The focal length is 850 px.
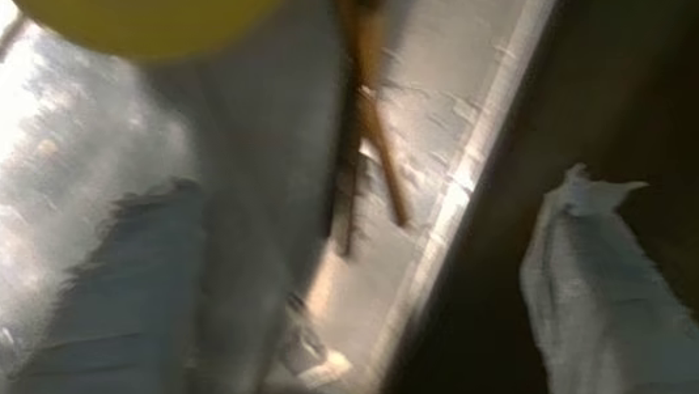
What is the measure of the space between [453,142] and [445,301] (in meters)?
0.079

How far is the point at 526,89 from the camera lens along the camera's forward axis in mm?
404

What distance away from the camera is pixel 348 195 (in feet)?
1.317

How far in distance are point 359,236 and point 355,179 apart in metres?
0.028

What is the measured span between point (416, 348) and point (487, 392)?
2.27 inches

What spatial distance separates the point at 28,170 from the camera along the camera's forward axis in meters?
0.347

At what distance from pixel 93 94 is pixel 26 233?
6.6cm

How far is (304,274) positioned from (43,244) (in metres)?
0.122

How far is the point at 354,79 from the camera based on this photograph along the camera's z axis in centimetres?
38.6

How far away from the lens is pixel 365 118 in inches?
15.46

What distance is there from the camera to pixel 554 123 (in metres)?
0.385

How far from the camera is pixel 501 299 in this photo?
0.389 metres

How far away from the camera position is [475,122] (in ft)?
1.342

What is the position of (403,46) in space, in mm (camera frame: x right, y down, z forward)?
(23, -67, 388)

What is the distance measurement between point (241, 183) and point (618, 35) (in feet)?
0.563

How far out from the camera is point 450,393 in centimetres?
40.1

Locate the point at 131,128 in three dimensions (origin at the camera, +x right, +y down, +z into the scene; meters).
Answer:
(-0.094, -0.029, 0.359)

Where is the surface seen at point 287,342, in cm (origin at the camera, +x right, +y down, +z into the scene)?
(-3.1, 7.2, 41.2)
